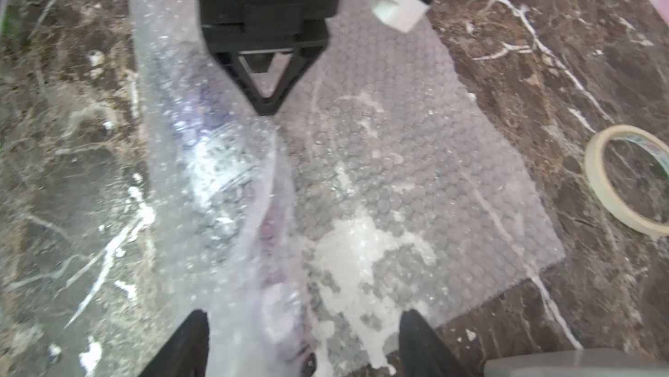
Query: how far forward along the gripper's axis is the pale tape roll at (665, 226) relative to the finger tips
(Unit: inches) No need to be exact. Tell me briefly.
Result: 5 inches along the approach axis.
Query: Is the pale tape roll at (665, 226) to the gripper's left or to its right? Tell me briefly.
Result: Right, no doubt.
